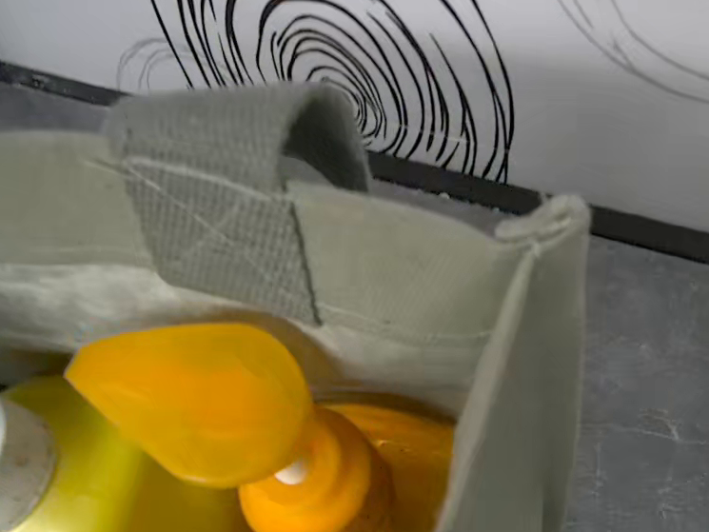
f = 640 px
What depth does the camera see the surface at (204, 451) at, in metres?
Approximately 0.127 m.
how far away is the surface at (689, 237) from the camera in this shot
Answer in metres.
Close to 0.419 m.
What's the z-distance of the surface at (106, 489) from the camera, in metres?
About 0.179 m.
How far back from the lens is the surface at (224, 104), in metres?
The camera is 0.128 m from the surface at (224, 104).
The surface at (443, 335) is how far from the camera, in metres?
That's 0.124 m.
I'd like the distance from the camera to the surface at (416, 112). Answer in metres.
Close to 0.509 m.
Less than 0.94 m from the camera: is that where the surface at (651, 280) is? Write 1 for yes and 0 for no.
1
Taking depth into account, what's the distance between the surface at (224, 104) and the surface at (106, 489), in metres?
Approximately 0.107 m.
